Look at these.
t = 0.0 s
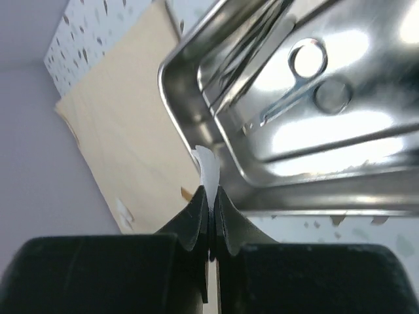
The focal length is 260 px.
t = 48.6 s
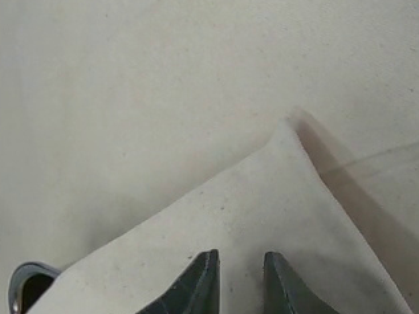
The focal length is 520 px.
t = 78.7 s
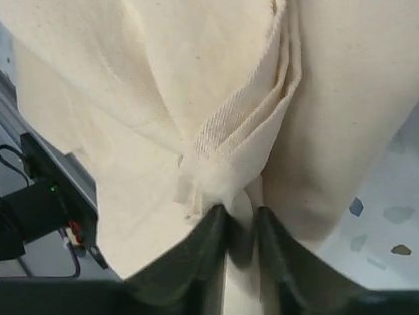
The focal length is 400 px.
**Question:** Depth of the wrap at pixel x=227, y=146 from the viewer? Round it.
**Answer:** 5 in.

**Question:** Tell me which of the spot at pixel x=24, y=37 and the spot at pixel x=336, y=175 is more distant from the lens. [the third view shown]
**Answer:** The spot at pixel x=24, y=37.

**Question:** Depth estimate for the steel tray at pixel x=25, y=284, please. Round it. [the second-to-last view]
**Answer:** 8 in.

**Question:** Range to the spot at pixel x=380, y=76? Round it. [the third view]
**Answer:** 5 in.

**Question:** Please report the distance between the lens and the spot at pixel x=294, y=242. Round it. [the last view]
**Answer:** 4 in.

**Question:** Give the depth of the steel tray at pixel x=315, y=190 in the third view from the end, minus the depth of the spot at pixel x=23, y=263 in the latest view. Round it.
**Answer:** -25 in.

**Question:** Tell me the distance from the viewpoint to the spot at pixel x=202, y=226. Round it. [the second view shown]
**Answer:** 7 in.

